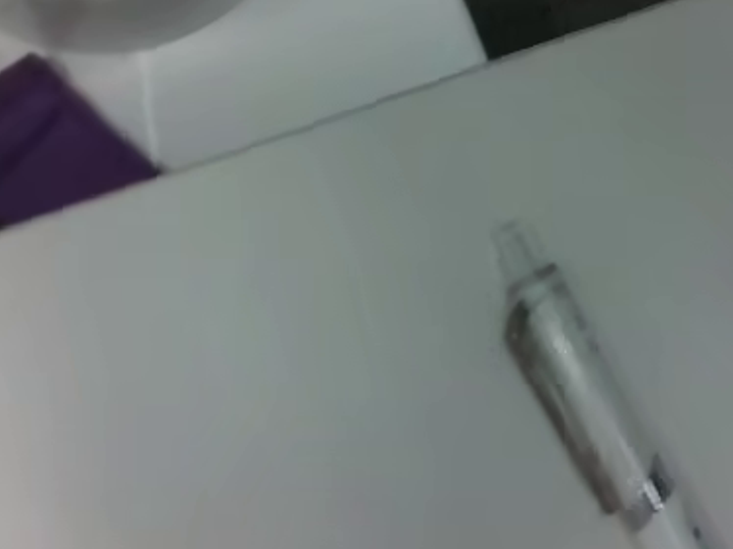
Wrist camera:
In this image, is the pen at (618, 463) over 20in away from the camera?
No
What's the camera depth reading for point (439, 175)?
9.5in
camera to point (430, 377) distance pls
9.2in
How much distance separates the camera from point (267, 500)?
8.9in
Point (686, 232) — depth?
9.6in
